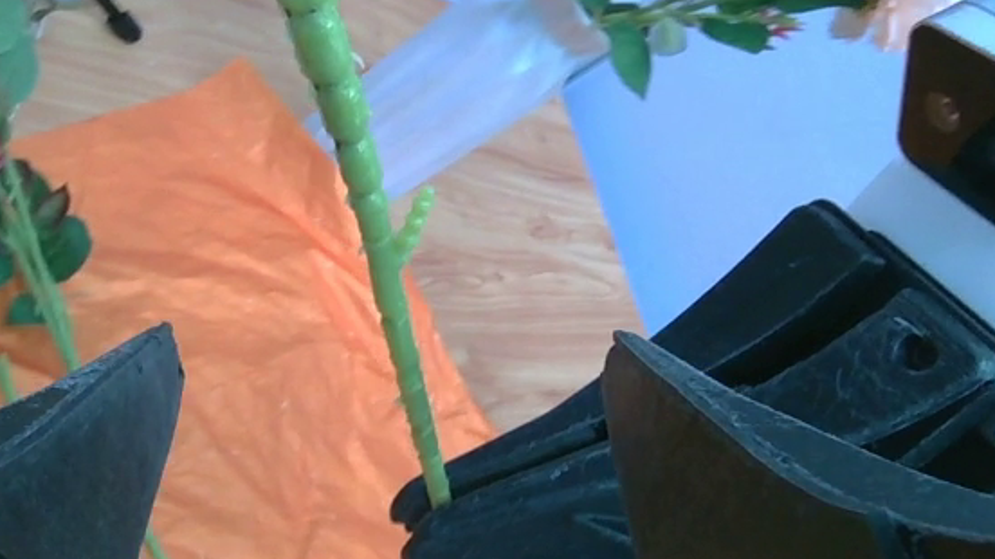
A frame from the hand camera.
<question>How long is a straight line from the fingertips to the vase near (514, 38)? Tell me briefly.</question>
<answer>Around 32.4 centimeters, I'd say.</answer>
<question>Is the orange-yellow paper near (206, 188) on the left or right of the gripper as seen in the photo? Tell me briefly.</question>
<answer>Left, as far as I can tell.</answer>
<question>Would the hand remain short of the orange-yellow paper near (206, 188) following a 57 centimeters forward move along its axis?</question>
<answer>nope</answer>
